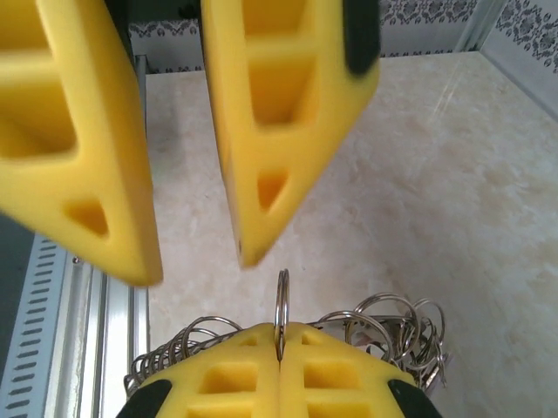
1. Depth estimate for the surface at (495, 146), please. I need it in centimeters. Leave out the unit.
55.5
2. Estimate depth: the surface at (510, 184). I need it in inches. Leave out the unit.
19.9
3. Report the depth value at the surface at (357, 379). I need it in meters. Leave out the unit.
0.067
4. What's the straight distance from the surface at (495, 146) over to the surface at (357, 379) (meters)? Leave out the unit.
0.611
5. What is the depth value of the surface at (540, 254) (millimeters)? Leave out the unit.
431
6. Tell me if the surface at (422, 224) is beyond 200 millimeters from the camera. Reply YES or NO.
YES
